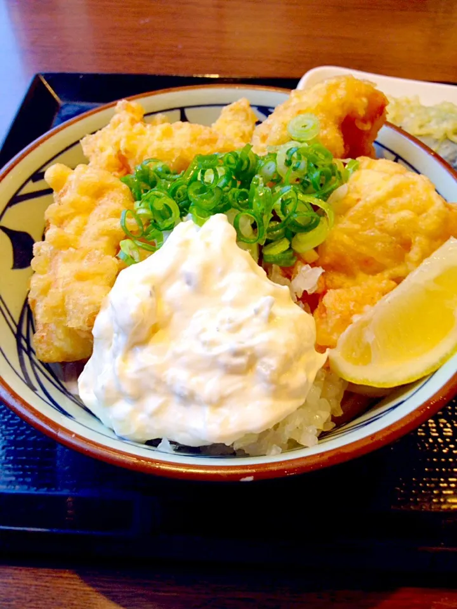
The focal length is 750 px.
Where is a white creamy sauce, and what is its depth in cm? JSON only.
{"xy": [198, 345], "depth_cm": 21.4}
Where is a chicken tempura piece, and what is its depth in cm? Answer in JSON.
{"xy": [76, 259], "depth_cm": 25.2}
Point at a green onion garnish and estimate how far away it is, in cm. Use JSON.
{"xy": [244, 195], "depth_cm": 25.3}
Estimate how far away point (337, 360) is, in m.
0.227
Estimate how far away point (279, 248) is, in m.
0.248
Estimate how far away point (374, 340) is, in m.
0.227
